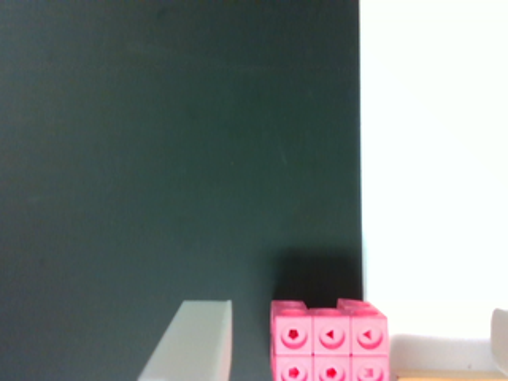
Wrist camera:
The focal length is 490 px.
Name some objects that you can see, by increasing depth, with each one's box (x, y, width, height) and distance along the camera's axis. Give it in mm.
1. pink plastic cube block: [310, 308, 41, 48]; 255 mm
2. pink plastic cube block: [271, 308, 42, 48]; 255 mm
3. pink plastic cube block: [351, 308, 38, 48]; 256 mm
4. white board: [360, 0, 148, 370]; 299 mm

